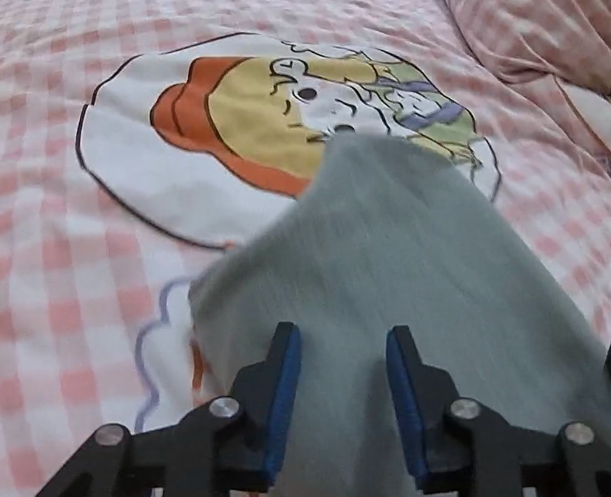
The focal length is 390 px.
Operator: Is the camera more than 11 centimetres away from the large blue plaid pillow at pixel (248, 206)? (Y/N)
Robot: not in view
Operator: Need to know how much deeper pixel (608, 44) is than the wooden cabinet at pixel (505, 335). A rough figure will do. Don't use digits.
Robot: not in this picture
Operator: Find the bed cover and give the pixel.
Robot: (11, 216)
